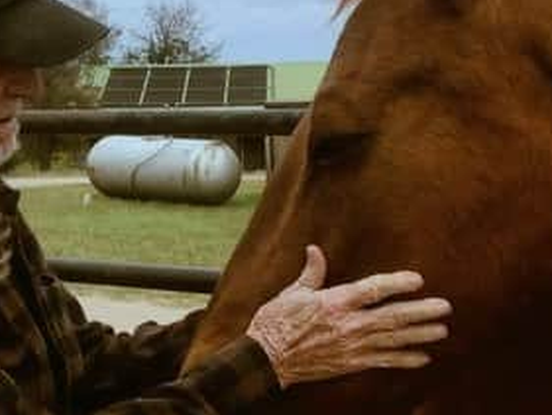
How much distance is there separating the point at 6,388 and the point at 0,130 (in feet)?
1.56

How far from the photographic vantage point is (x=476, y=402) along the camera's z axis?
2.00 m

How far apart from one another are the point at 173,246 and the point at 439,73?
9.41 meters

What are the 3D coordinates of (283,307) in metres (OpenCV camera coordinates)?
(0.01, 0.16, 1.73)

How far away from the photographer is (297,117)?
2942 millimetres

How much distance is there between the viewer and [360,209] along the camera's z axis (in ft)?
5.59

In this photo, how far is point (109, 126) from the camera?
3.45 meters

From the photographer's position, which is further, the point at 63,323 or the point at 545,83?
the point at 63,323

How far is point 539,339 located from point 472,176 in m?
0.39

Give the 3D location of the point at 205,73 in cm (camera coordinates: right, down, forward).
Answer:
(-68, -127, 1000)

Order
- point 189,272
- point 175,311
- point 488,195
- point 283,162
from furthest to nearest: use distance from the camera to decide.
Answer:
point 175,311 > point 189,272 > point 283,162 > point 488,195

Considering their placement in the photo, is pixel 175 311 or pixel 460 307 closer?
pixel 460 307

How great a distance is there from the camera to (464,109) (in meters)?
1.66

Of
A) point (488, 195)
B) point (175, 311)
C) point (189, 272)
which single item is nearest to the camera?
point (488, 195)

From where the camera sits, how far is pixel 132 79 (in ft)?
25.2

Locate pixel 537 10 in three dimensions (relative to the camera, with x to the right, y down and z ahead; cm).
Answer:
(40, -31, 167)

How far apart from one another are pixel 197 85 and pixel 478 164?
26.7 feet

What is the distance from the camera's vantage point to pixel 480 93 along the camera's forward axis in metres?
1.66

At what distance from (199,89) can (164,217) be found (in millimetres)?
4345

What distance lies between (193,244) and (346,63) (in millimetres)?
9359

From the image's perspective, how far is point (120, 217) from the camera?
14.0m

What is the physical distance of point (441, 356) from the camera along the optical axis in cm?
174

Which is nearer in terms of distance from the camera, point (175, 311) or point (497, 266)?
point (497, 266)
